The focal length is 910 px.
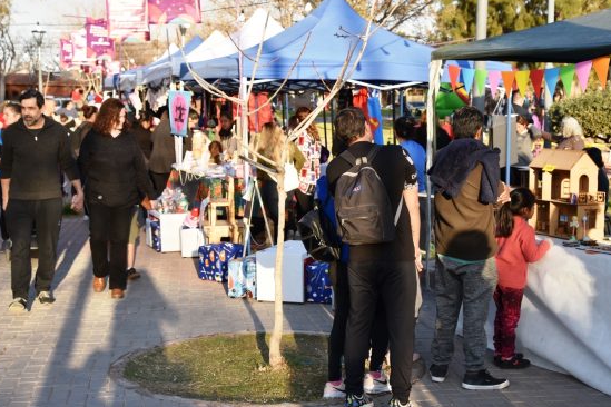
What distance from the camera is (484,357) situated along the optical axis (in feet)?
20.6

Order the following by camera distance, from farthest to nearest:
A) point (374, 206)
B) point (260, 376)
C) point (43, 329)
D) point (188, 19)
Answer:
1. point (188, 19)
2. point (43, 329)
3. point (260, 376)
4. point (374, 206)

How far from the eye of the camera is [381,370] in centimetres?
611

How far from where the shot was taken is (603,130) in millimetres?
16286

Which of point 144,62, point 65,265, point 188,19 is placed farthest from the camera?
point 144,62

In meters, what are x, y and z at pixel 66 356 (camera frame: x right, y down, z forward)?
(-1.84, 1.18, 7.08)

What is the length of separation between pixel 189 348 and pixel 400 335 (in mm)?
2428

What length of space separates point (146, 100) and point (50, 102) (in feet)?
37.0

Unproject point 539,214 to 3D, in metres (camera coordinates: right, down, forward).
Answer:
(1.92, 0.09, 7.41)

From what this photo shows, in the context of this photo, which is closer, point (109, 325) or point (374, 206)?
point (374, 206)

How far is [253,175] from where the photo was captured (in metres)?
10.5

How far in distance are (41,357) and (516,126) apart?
28.9 feet

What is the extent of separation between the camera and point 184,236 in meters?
11.7

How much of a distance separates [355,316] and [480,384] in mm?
1226

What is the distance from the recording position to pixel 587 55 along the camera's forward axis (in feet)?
22.5

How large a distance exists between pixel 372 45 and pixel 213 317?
569 cm

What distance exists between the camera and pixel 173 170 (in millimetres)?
13595

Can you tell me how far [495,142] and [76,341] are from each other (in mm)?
7700

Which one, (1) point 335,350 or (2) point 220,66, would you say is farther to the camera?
(2) point 220,66

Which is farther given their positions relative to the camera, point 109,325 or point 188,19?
point 188,19

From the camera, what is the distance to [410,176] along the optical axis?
17.9 ft

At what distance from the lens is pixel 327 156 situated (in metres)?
14.5

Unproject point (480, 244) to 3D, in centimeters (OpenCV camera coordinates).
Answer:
(116, 27, 600)
